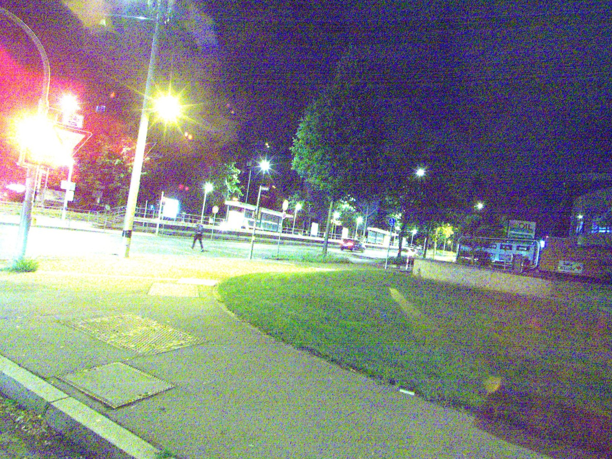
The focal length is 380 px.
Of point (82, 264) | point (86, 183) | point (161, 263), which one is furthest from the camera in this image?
point (86, 183)

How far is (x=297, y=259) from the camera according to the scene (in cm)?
2200

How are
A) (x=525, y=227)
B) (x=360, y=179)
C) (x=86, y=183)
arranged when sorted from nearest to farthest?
(x=360, y=179) < (x=86, y=183) < (x=525, y=227)

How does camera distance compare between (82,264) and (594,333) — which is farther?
(82,264)

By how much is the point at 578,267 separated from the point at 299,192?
4651cm

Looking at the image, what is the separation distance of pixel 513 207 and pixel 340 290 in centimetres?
8223

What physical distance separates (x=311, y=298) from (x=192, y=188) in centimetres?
5091

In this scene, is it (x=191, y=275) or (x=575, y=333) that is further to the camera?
(x=191, y=275)

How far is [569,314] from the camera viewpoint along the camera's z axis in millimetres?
5946

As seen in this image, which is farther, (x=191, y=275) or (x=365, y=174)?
(x=365, y=174)

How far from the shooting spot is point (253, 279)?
994 cm

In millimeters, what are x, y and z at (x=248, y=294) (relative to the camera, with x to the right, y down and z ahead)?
(-1165, 1262, 7654)

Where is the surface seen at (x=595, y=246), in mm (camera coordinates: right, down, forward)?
(41566, 2384, 52849)

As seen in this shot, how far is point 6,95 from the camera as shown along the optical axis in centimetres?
4488

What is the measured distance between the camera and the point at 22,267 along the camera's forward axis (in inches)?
335

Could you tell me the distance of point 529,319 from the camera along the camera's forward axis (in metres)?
5.61

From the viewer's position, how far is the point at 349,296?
270 inches

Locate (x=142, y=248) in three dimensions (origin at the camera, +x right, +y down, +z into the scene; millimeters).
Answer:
(-8091, 920, 18988)

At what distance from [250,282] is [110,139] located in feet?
148

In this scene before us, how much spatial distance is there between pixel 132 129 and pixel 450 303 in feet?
165

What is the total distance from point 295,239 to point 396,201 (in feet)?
71.8

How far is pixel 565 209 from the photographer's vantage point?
2192 inches

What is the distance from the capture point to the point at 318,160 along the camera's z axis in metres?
23.6
